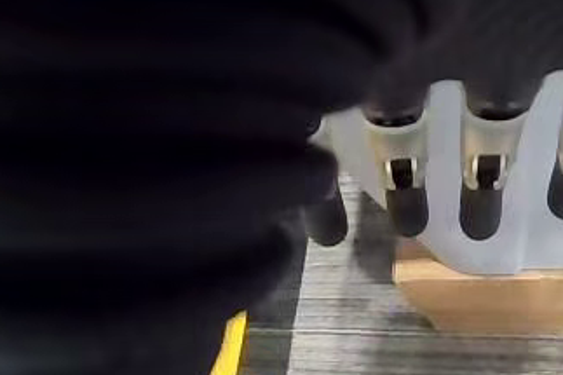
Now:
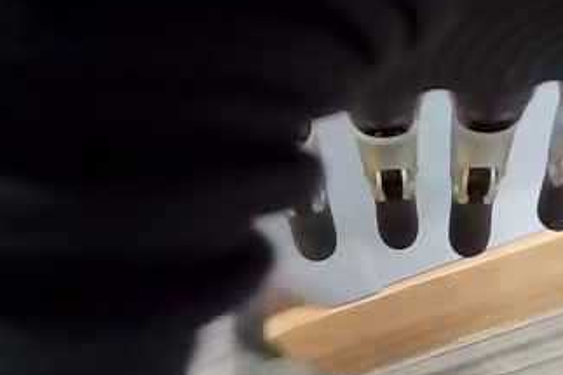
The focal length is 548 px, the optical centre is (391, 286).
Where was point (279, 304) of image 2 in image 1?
[412, 253]
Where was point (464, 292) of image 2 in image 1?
out of view
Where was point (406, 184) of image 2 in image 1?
moved
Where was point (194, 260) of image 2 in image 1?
on the gripper
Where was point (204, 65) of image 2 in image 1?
on the gripper
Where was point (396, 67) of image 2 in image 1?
on the gripper
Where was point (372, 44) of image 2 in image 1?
on the gripper
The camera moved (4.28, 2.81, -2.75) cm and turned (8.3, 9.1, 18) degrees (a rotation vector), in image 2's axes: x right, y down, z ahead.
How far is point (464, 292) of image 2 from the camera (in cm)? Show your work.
In image 1: out of view, so can't triangulate
Depth by eye ~ 52.0 cm
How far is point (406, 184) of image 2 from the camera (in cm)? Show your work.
In image 1: it moved, so can't triangulate
Depth by eye ~ 19.5 cm
